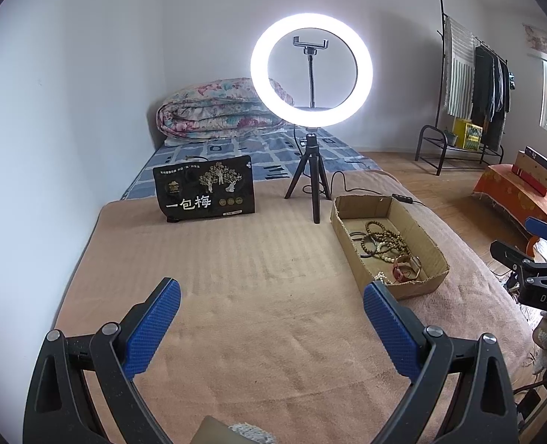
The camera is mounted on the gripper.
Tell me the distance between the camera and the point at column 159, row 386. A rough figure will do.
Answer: 230 mm
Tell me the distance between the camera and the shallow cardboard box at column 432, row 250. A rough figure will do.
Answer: 371 mm
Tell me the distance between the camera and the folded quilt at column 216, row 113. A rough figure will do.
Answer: 1090 mm
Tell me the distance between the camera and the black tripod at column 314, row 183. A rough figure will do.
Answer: 527 mm
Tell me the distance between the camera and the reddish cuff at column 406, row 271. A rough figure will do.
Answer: 388 mm
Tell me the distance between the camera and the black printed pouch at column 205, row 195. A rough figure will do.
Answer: 526 mm
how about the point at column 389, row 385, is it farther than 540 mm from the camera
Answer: No
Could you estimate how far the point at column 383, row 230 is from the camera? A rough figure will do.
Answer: 491 mm
